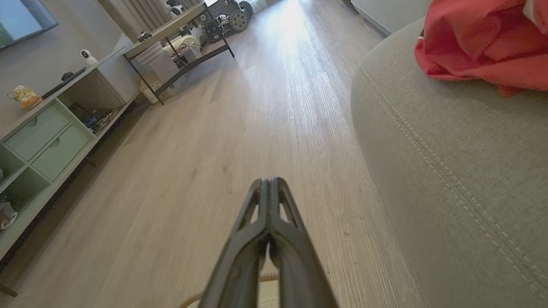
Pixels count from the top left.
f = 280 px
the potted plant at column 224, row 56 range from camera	no potted plant in this image
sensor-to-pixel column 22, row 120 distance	1.38 m
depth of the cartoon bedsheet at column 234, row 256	not in view
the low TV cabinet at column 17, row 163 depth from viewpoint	1.36 m
